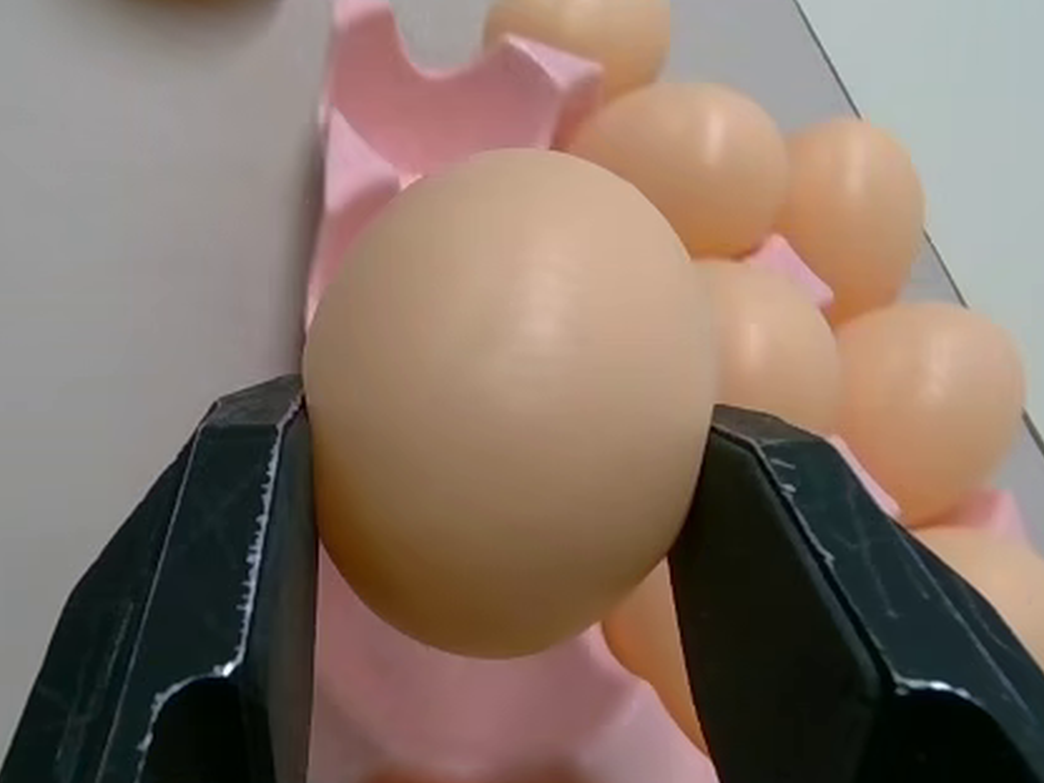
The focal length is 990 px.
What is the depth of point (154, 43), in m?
0.203
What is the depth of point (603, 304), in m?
0.085
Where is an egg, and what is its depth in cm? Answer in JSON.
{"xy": [510, 357], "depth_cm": 8.2}
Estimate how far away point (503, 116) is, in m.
0.200
